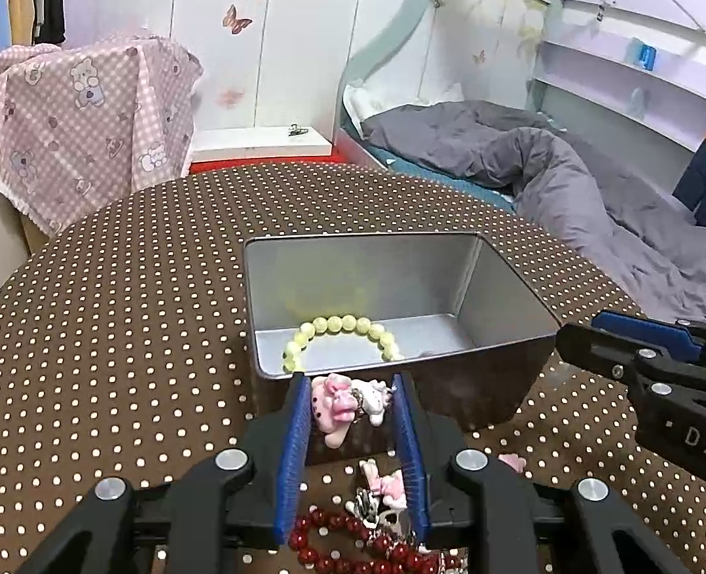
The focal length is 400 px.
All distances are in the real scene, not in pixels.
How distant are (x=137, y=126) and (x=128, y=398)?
882 mm

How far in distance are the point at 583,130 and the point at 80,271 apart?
2196mm

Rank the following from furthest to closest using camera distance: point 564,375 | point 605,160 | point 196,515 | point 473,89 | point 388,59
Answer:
1. point 473,89
2. point 388,59
3. point 605,160
4. point 564,375
5. point 196,515

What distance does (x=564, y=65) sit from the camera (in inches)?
66.99

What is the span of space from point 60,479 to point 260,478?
14.9 cm

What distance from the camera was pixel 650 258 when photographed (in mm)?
855

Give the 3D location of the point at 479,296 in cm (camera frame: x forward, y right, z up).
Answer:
(24.3, 7.8, -0.6)

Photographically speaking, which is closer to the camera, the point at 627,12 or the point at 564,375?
the point at 564,375

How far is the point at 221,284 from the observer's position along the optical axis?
10.78 inches

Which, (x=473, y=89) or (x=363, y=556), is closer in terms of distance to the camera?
(x=363, y=556)

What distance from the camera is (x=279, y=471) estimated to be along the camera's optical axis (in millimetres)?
72

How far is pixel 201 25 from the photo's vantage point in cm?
130.7

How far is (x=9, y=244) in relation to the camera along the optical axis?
824mm

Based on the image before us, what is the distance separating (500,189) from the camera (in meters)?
1.290

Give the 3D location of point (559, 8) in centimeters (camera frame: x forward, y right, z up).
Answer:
(163.1, 115.2, 154.6)

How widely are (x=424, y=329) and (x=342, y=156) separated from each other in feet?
4.784

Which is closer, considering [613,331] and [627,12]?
[613,331]

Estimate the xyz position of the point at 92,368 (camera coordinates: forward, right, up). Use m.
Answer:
(0.196, -0.151, -0.048)

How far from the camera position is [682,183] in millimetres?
1052

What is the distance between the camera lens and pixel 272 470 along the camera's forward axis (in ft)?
0.238

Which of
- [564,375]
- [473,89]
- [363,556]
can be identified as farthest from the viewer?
[473,89]

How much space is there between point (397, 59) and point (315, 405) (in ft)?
6.257

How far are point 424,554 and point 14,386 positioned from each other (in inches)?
9.30
